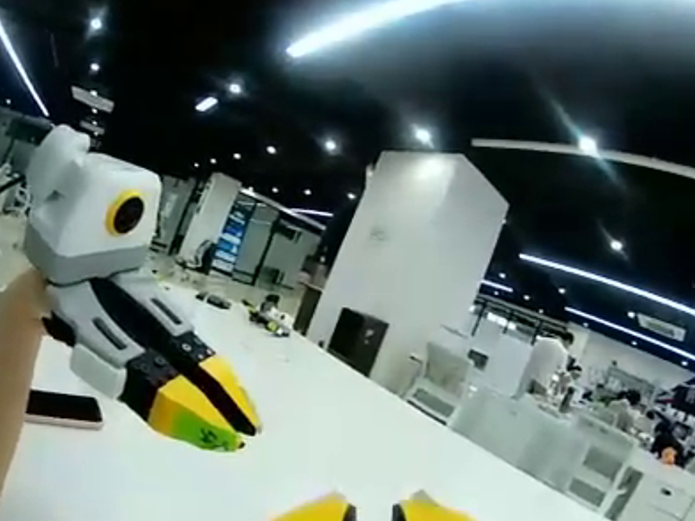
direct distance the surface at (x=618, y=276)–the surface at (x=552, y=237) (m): 1.2
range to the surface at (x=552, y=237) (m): 4.3
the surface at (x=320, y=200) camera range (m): 5.1
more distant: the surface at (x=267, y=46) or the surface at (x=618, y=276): surface at (x=618, y=276)
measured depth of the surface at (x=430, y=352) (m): 2.7
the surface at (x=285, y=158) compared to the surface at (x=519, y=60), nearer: surface at (x=519, y=60)
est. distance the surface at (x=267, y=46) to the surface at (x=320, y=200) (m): 2.4
